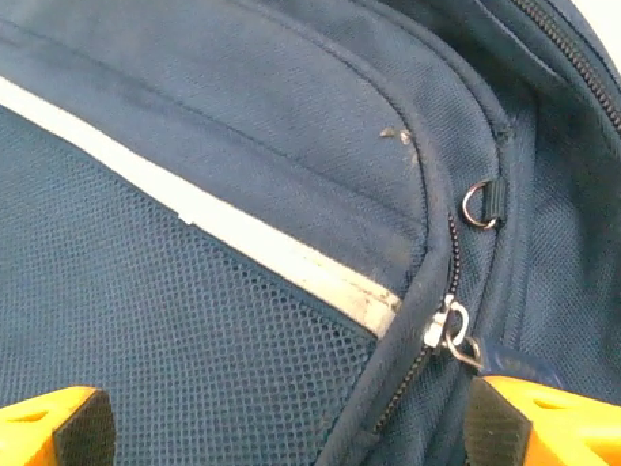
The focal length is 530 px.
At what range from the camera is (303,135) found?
137 mm

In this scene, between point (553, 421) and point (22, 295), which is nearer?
point (553, 421)

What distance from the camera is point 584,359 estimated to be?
14.1cm

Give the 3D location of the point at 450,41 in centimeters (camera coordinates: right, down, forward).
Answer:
(4.0, -5.5, 15.3)

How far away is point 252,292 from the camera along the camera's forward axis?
0.431 feet

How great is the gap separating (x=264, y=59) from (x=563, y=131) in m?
0.09

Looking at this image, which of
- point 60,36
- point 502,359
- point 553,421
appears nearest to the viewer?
point 553,421

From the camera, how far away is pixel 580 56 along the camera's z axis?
13.4cm

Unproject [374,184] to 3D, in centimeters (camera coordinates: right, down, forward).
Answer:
(1.5, -1.2, 12.8)

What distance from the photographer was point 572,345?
142mm

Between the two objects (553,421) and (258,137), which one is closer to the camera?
(553,421)

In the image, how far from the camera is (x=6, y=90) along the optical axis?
18.9 centimetres

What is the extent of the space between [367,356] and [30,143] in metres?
0.14

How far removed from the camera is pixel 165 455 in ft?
0.43

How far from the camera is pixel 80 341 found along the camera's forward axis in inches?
5.91

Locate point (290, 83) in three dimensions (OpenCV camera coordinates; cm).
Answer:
(-0.6, -4.0, 14.1)

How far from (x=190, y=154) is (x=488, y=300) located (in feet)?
0.29

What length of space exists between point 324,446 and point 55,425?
5.9 centimetres

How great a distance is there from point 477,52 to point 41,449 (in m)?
0.14

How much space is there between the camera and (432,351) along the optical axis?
0.401 feet

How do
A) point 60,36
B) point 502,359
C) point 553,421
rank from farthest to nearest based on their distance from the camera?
point 60,36 → point 502,359 → point 553,421

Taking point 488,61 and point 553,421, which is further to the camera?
point 488,61

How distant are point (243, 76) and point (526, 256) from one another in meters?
0.09
